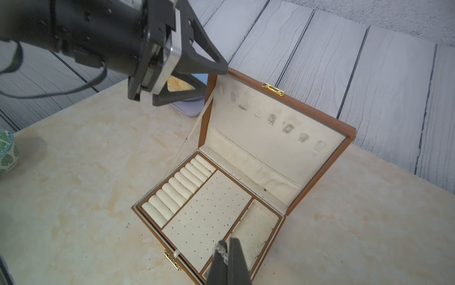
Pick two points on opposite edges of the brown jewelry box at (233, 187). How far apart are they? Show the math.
True size ≈ 27.4 cm
Edges: (185, 271), (288, 96)
Size in pixels = √((288 - 185)² + (271 - 96)²) = 203 px
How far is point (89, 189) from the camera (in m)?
0.349
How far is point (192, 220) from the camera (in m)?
0.267
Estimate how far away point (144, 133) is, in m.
0.442
